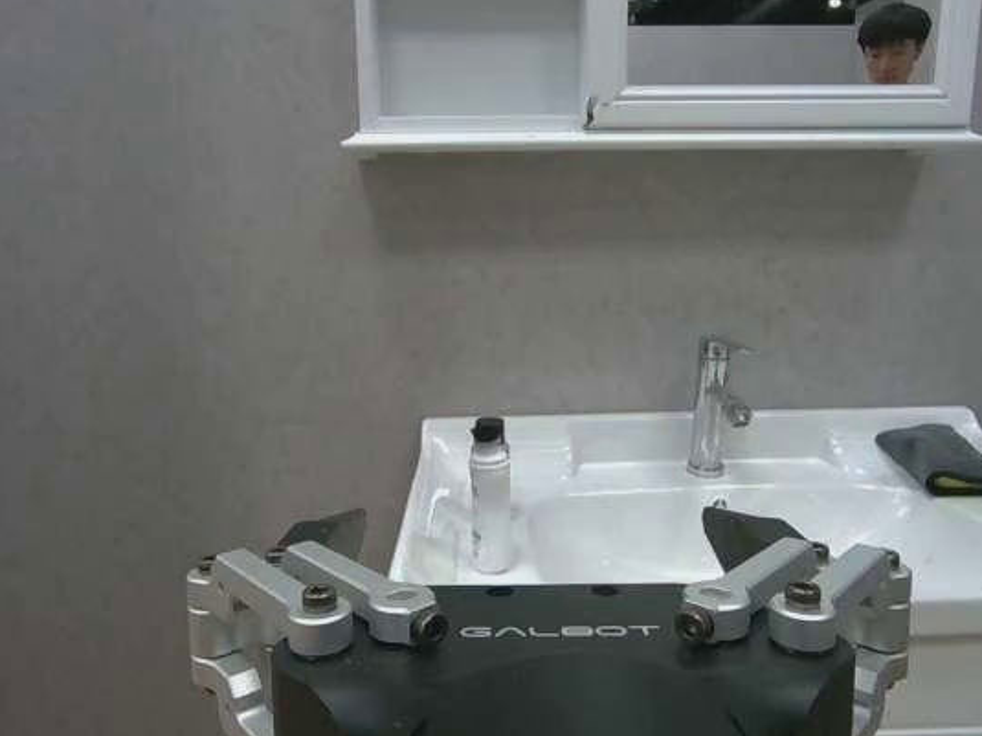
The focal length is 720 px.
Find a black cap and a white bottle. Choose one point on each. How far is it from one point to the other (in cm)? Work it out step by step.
Black cap: pixel (489, 428), depth ≈ 70.4 cm
White bottle: pixel (492, 553), depth ≈ 71.4 cm
Offset in the image plane ≈ 12.5 cm
Depth offset = 71.4 − 70.4 = 1.0 cm
Straight-line distance = √(offset in the image plane² + depth offset²) = √(12.5² + 1.0²) = 12.5 cm
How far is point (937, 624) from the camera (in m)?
0.607
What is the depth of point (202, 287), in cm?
100.7
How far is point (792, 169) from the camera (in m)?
0.997
